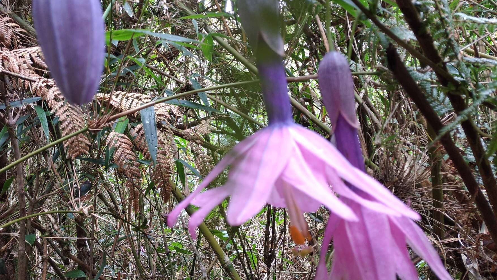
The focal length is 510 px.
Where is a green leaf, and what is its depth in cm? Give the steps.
Pixel: (141, 32)
Endpoints: (105, 33), (197, 42)
Span in pixels = sqrt((197 - 105)**2 + (42 - 33)**2) = 92 px
True span ~ 8.5 cm
Depth = focal length * true span / span in pixels = 510 * 8.5 / 92 = 47.1 cm
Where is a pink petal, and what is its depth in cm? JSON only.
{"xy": [374, 257], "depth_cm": 25.9}
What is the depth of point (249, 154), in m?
0.267
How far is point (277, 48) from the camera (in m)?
0.253
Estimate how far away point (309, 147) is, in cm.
26.5
